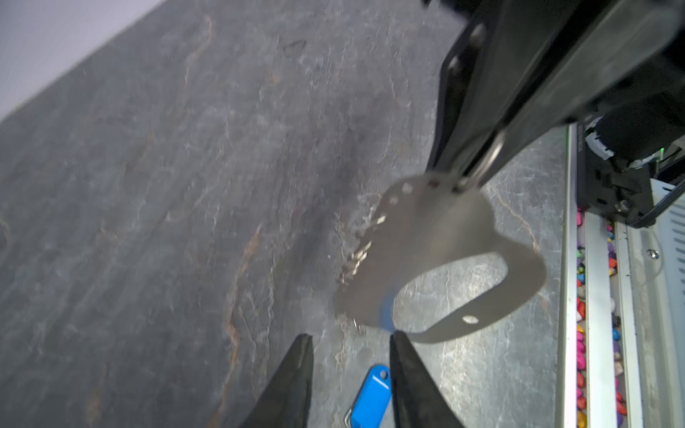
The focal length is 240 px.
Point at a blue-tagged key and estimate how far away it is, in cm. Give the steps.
Pixel: (365, 415)
Edge pixels: (359, 392), (387, 406)
Apparent size = sqrt((387 - 359)**2 + (406 - 392)**2) = 31 px
Real size ~ 2.4 cm
Distance from the camera = focal length * real size / apparent size = 240 * 2.4 / 31 = 18.6 cm
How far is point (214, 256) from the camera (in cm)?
24.5
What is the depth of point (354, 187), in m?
0.278
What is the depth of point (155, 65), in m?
0.371
